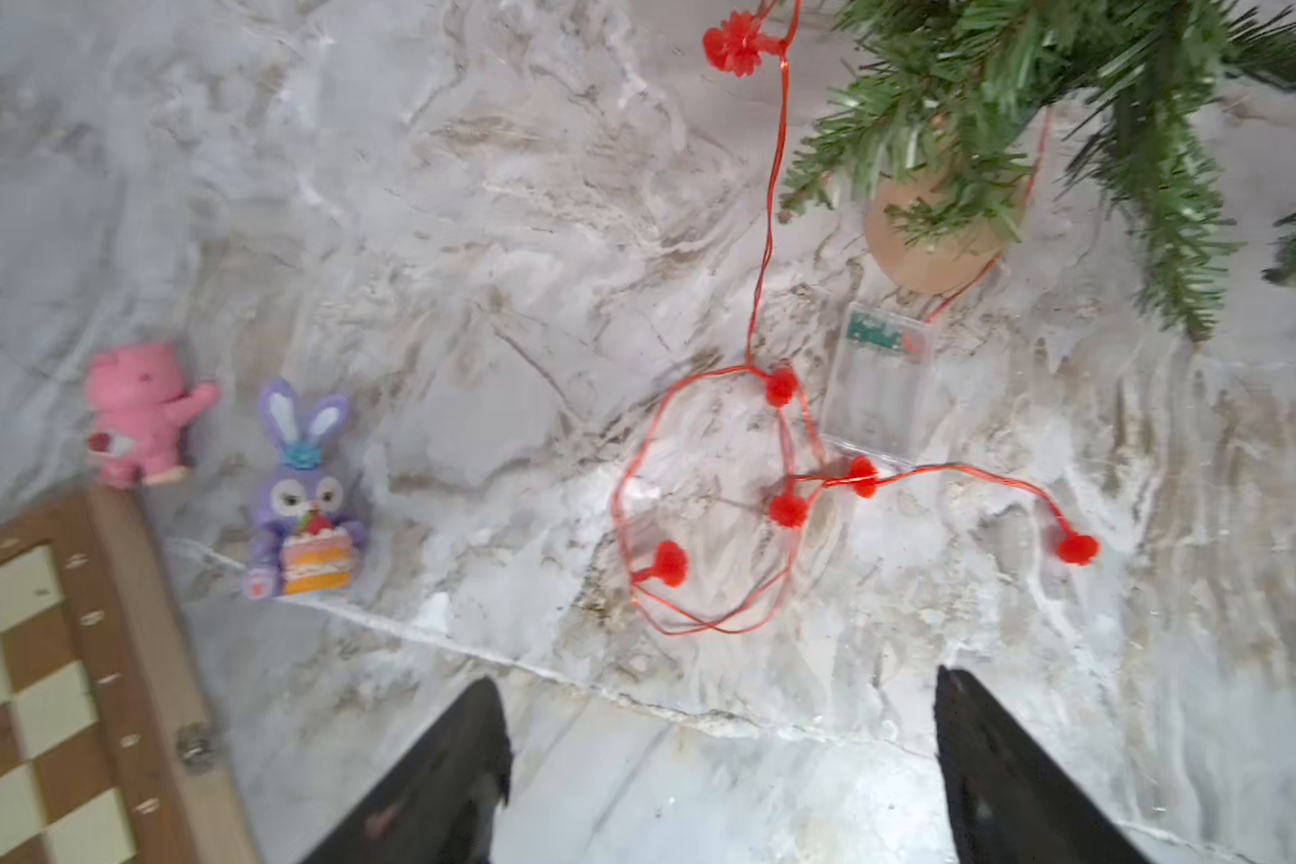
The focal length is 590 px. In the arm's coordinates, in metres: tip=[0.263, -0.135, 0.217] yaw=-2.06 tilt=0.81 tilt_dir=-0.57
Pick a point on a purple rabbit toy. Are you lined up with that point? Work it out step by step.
Purple rabbit toy: pixel (310, 539)
Spot straight below the gripper: (691, 631)
Gap right in the image ≈ -0.171 m
Gap up in the image ≈ 0.038 m
Image right, in the arm's axes = (cos(yaw), sin(yaw)) = (cos(-2.06), sin(-2.06)) = (-0.470, -0.883)
Image up, in the arm's axes = (-sin(yaw), cos(yaw)) = (0.883, -0.470)
Move = gap right * image right + gap up * image up = -0.171 * (-0.470, -0.883) + 0.038 * (0.883, -0.470) = (0.114, 0.133) m
Goal = tip + move = (0.263, -0.135) + (0.114, 0.133) = (0.377, -0.002) m
Length of the move = sqrt(0.114^2 + 0.133^2) = 0.175 m
Lined up (within 0.02 m)? 0.175 >= 0.02, so no
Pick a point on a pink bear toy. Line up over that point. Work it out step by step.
Pink bear toy: pixel (134, 385)
Spot straight below the gripper: (691, 631)
Gap right in the image ≈ -0.266 m
Gap up in the image ≈ 0.104 m
Image right, in the arm's axes = (cos(yaw), sin(yaw)) = (cos(-2.06), sin(-2.06)) = (-0.470, -0.883)
Image up, in the arm's axes = (-sin(yaw), cos(yaw)) = (0.883, -0.470)
Move = gap right * image right + gap up * image up = -0.266 * (-0.470, -0.883) + 0.104 * (0.883, -0.470) = (0.217, 0.186) m
Goal = tip + move = (0.263, -0.135) + (0.217, 0.186) = (0.480, 0.051) m
Length of the move = sqrt(0.217^2 + 0.186^2) = 0.286 m
Lined up before moving (within 0.02 m)? 0.286 >= 0.02, so no
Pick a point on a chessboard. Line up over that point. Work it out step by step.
Chessboard: pixel (40, 771)
Spot straight below the gripper: (691, 631)
Gap right in the image ≈ -0.258 m
Gap up in the image ≈ -0.045 m
Image right, in the arm's axes = (cos(yaw), sin(yaw)) = (cos(-2.06), sin(-2.06)) = (-0.470, -0.883)
Image up, in the arm's axes = (-sin(yaw), cos(yaw)) = (0.883, -0.470)
Move = gap right * image right + gap up * image up = -0.258 * (-0.470, -0.883) + (-0.045) * (0.883, -0.470) = (0.082, 0.249) m
Goal = tip + move = (0.263, -0.135) + (0.082, 0.249) = (0.345, 0.114) m
Length of the move = sqrt(0.082^2 + 0.249^2) = 0.262 m
Lined up before moving (within 0.02 m)? 0.262 >= 0.02, so no
